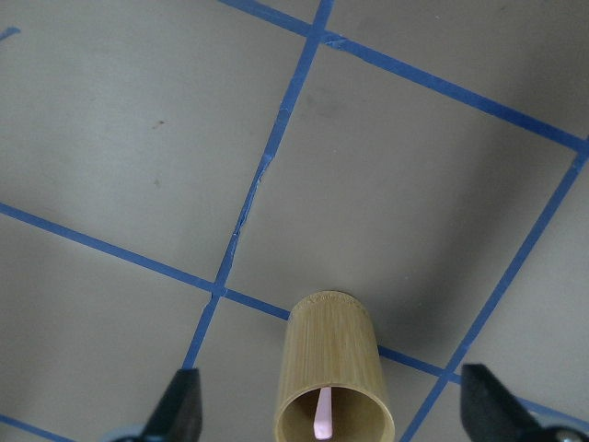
**Question:** To grab the bamboo cup at (329, 343), do I steer left or right?
**Answer:** right

**Question:** How much approach distance remains between the fingertips and the bamboo cup at (329, 343)?
**Answer:** 15.1 cm

